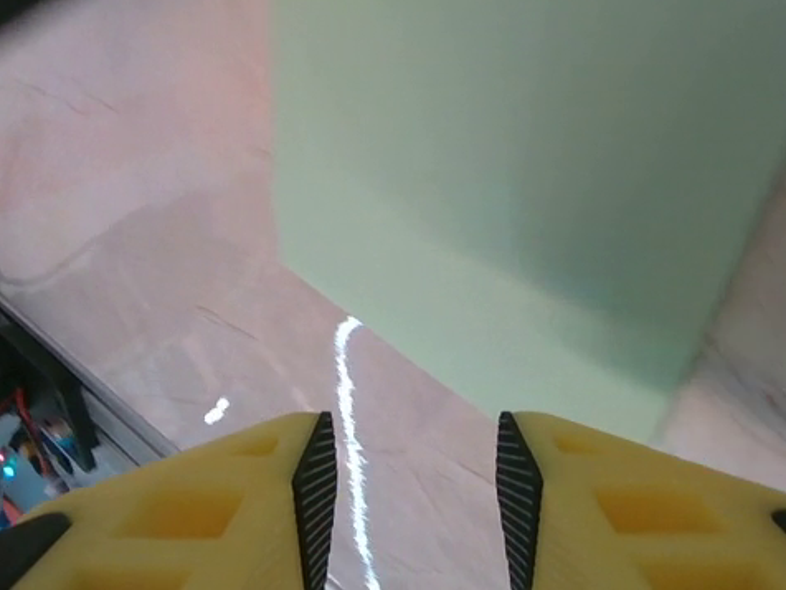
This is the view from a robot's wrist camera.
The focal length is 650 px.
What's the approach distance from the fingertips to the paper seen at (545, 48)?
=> 2.5 cm
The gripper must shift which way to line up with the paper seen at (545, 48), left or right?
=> right
